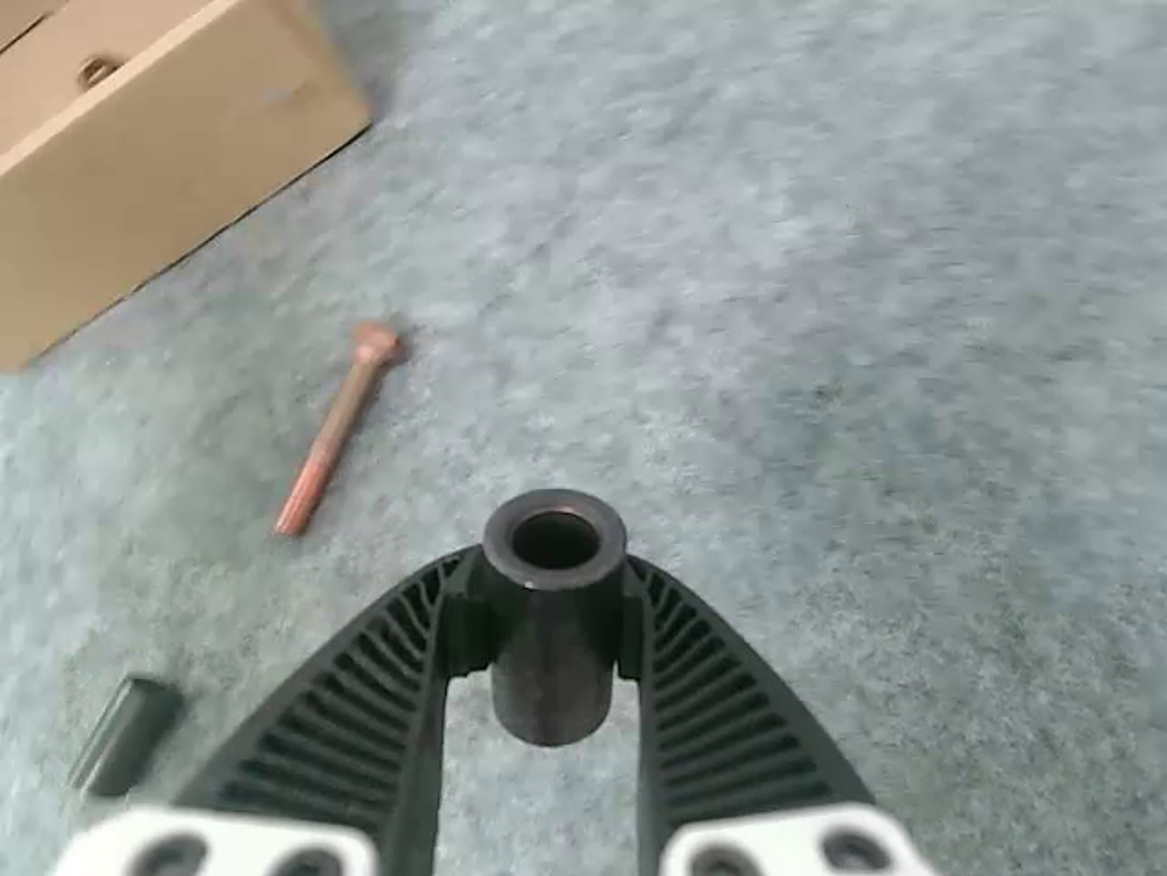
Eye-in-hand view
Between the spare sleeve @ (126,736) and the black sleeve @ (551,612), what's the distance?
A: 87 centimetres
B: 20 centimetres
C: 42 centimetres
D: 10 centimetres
B
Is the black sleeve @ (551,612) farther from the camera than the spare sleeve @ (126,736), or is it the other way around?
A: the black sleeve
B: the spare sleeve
B
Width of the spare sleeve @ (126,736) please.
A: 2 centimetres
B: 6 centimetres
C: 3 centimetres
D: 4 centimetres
A
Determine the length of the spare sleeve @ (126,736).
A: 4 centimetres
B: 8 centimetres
A
